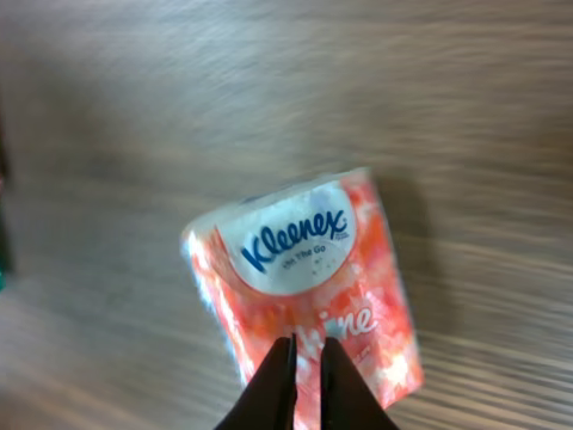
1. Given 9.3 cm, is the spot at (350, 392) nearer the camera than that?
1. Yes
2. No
1
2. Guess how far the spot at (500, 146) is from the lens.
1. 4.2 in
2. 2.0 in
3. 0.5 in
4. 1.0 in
1
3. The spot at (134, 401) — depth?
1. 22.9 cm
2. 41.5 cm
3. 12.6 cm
1
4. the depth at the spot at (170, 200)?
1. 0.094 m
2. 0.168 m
2
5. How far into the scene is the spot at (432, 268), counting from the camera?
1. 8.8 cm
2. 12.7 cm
2
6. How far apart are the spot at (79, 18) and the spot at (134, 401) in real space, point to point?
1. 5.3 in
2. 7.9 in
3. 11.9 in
2
